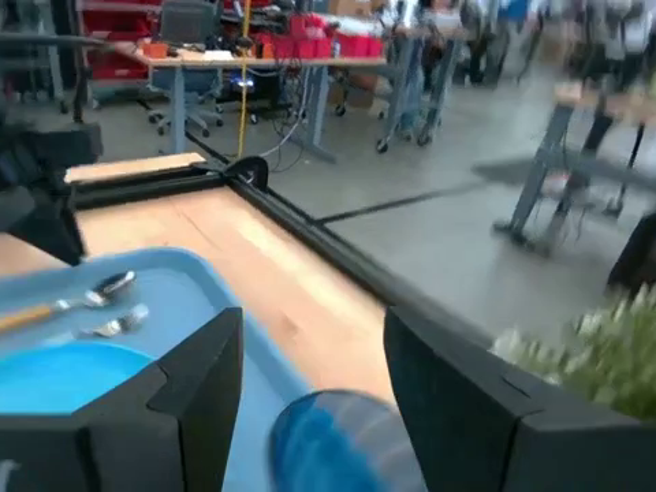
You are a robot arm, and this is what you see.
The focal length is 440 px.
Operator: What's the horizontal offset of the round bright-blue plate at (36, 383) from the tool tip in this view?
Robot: Left by 204 mm
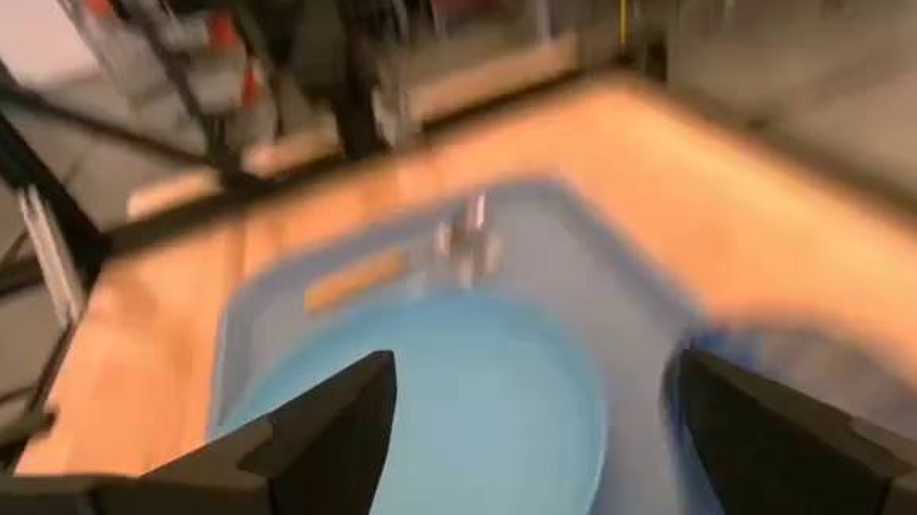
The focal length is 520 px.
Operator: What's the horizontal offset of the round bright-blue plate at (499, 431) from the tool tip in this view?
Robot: Left by 2 mm
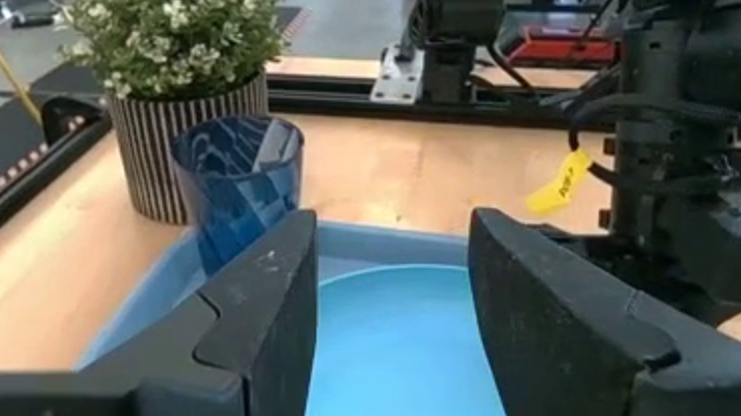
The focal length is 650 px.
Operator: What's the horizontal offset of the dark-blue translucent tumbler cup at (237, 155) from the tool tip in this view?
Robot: Left by 86 mm
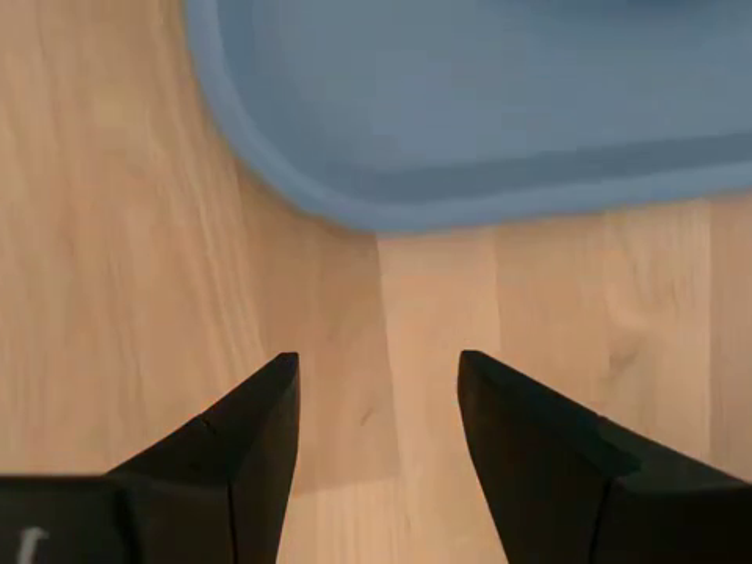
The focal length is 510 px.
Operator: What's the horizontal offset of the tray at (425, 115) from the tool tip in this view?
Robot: Right by 24 mm
